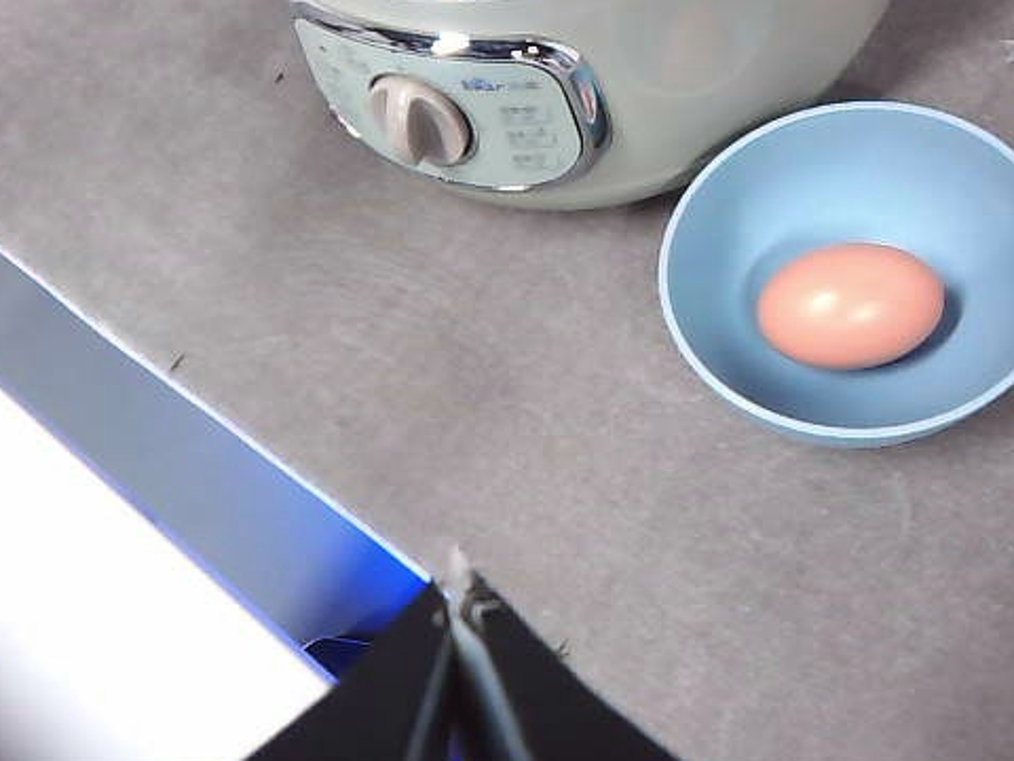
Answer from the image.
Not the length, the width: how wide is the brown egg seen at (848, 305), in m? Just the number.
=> 0.043
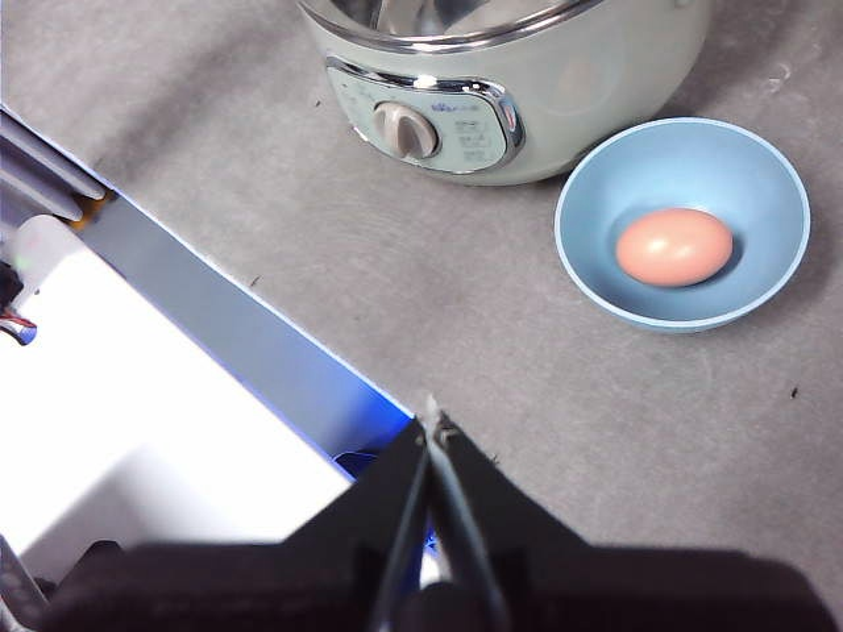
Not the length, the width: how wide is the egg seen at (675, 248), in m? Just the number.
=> 0.042
